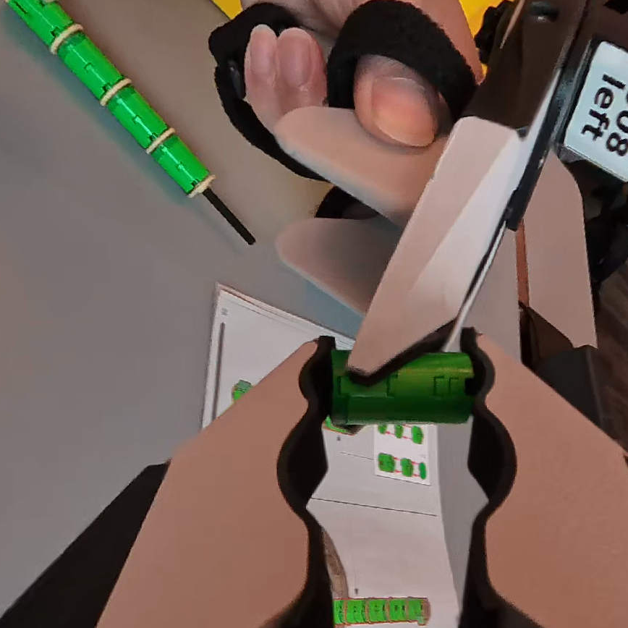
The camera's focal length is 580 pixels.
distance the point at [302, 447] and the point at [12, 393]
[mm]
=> 170 mm
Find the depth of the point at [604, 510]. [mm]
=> 76 mm
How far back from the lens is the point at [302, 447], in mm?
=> 100 mm
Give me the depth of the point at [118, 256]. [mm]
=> 282 mm
